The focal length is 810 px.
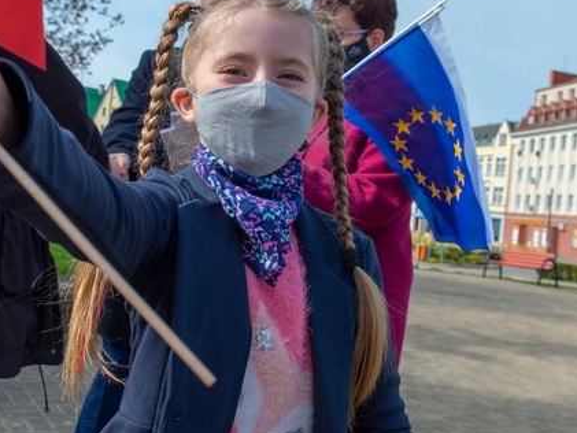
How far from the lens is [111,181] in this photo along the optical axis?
121 cm

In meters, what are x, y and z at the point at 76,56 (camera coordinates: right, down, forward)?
(-3.90, -2.93, 14.63)

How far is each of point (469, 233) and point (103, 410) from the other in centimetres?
185

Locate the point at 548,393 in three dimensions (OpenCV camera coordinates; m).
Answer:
(2.44, 1.66, 7.89)

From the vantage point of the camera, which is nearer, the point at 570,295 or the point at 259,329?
the point at 259,329

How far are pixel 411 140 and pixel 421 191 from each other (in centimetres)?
20

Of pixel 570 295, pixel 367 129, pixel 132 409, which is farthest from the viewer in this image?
pixel 570 295

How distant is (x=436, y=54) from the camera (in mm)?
3181

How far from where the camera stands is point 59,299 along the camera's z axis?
2197 mm

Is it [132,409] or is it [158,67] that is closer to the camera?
[132,409]

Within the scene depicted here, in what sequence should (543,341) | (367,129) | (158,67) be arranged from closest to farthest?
(158,67) < (367,129) < (543,341)

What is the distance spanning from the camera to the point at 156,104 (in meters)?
1.78

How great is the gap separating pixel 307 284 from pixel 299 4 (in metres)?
0.59

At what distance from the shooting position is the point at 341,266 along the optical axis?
171 cm

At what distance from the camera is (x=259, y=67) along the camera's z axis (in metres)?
1.60

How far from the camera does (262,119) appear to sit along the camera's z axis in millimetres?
1538

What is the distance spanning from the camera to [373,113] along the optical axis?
3012mm

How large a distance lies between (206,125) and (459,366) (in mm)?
7712

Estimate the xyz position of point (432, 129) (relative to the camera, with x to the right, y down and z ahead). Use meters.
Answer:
(0.53, -0.32, 3.05)

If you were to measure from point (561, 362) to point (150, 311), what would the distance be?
9.92m

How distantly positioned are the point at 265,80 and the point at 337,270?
42 centimetres

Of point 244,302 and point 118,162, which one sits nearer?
point 244,302

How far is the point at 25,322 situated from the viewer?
6.89 feet
